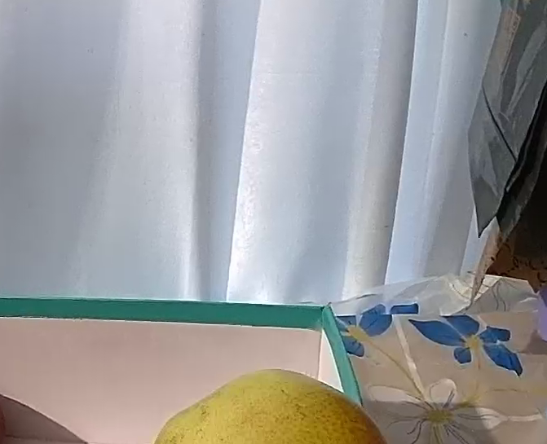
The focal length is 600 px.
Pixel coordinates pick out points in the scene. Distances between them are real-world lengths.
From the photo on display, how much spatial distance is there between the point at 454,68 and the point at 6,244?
421 millimetres

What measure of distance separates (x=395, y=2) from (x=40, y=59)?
29.2 cm

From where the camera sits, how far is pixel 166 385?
0.36 meters

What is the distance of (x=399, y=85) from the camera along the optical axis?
0.52 m

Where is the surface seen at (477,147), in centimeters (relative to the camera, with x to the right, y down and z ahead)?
(15.4, -6.0, 44.5)

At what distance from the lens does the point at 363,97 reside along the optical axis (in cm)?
51.5

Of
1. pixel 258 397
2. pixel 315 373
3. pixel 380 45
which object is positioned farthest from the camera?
pixel 380 45

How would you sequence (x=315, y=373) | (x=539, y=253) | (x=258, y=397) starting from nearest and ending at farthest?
(x=258, y=397), (x=315, y=373), (x=539, y=253)

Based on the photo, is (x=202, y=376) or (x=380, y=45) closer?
(x=202, y=376)

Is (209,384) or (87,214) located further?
(87,214)

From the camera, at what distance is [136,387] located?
1.172ft

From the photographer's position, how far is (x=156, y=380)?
356mm

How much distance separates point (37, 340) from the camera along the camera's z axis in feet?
1.13

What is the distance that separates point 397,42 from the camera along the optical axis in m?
0.50

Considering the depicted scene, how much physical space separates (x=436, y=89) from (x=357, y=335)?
0.23 metres

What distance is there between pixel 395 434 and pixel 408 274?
0.743ft

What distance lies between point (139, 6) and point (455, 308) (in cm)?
40.0

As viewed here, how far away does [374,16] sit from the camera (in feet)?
1.61

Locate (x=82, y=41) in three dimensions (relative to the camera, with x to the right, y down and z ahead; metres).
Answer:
(-0.150, -0.149, 0.458)

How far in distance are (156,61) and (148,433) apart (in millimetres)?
290

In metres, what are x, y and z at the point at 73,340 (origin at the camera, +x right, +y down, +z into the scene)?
(-0.120, 0.068, 0.346)

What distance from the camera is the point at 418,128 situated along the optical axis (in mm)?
538

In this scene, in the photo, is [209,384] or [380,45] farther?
[380,45]
